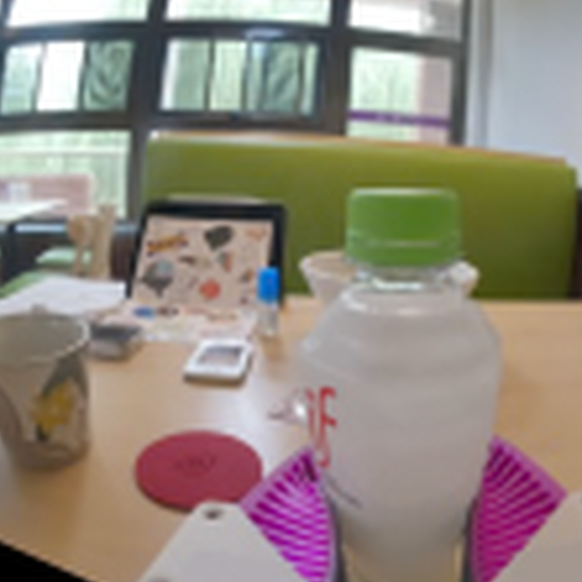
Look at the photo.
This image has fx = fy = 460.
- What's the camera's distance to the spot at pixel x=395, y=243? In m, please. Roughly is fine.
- Looks like 0.1 m.
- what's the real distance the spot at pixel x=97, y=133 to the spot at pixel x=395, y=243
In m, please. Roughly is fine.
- I get 3.1 m.
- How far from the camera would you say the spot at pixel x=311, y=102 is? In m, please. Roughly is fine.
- About 2.6 m.
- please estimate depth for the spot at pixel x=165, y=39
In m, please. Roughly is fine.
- I'd say 2.5 m.
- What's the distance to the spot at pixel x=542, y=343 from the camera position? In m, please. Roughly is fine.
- 0.5 m, roughly.
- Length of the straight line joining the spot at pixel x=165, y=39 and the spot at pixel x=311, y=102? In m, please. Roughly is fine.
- ~1.1 m
